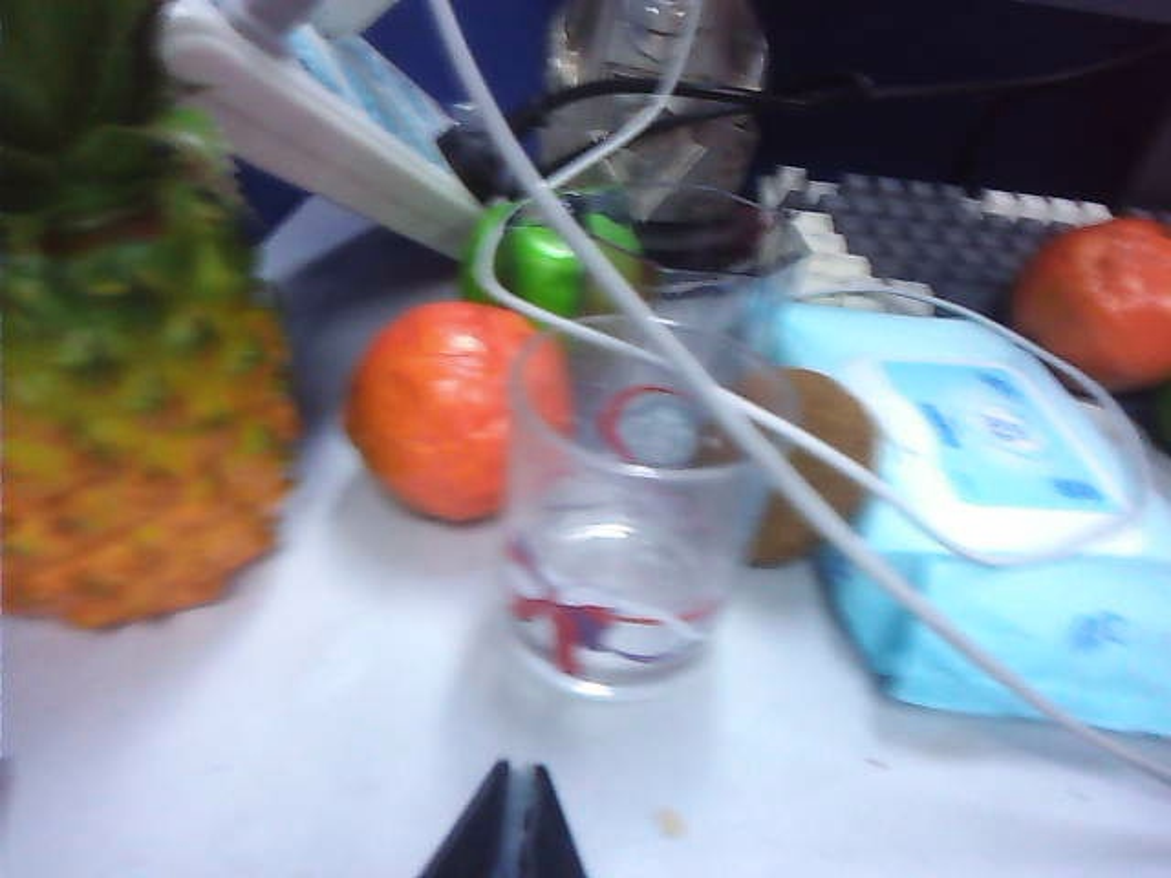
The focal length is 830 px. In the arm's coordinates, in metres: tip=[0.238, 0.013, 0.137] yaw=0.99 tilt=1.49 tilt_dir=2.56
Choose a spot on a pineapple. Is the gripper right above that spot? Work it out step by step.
Pineapple: pixel (152, 421)
Spot straight below the gripper: below the image
Gap right in the image ≈ -0.103 m
Gap up in the image ≈ 0.120 m
Image right, in the arm's axes = (cos(yaw), sin(yaw)) = (cos(0.99), sin(0.99)) = (0.549, 0.836)
Image up, in the arm's axes = (-sin(yaw), cos(yaw)) = (-0.836, 0.549)
Move = gap right × image right + gap up × image up = -0.103 × (0.549, 0.836) + 0.120 × (-0.836, 0.549) = (-0.157, -0.020) m
Target = tip + move = (0.238, 0.013) + (-0.157, -0.020) = (0.081, -0.007) m
Distance to move = √((-0.157)² + (-0.020)²) = 0.158 m
Lined up (within 0.02 m)? 0.158 ≥ 0.02, so no
